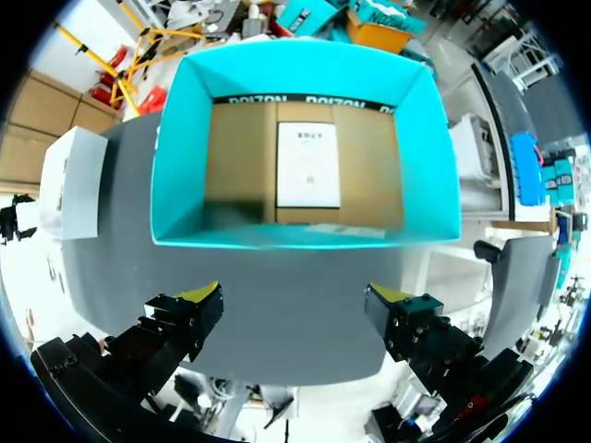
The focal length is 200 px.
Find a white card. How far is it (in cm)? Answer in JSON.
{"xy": [307, 163], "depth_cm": 34.5}
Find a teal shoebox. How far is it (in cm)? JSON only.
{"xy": [174, 157], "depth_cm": 23.3}
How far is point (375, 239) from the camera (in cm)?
21.3
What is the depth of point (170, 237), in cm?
22.3
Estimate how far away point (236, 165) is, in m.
0.343
